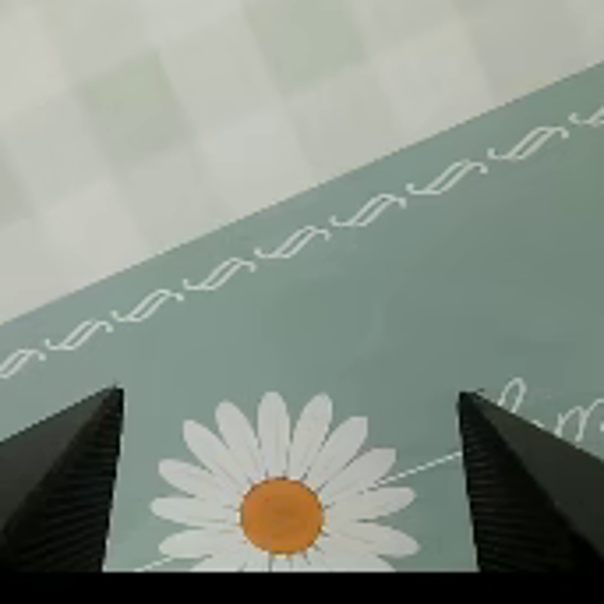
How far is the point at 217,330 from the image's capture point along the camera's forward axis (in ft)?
1.23

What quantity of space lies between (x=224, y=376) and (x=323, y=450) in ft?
0.18

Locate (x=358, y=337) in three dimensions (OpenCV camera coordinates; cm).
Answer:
(2.5, 1.5, 37.0)

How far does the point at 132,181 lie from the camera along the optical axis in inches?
14.31

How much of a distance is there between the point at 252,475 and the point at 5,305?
13.5 cm

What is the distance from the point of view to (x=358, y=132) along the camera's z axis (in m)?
0.35

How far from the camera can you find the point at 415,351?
1.214ft

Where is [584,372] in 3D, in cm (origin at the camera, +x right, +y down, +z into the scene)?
(12.2, 3.1, 36.7)

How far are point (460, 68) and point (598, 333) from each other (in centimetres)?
12.6

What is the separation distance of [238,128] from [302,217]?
0.150 ft

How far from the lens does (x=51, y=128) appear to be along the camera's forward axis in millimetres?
361

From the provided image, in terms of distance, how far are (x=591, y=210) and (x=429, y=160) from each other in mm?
70

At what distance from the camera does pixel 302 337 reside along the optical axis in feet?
1.22

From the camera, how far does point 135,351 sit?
14.93 inches

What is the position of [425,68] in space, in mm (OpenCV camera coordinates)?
(50, -95, 345)

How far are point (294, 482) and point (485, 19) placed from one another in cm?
21.6

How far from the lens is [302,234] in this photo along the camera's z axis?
363mm

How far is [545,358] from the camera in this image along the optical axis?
0.37 meters
